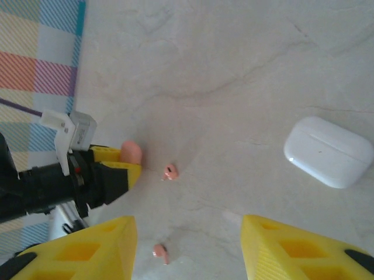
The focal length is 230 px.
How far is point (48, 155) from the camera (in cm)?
69.8
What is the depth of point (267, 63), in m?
0.231
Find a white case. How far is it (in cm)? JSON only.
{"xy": [329, 151], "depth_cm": 17.5}
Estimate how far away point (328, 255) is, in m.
0.060
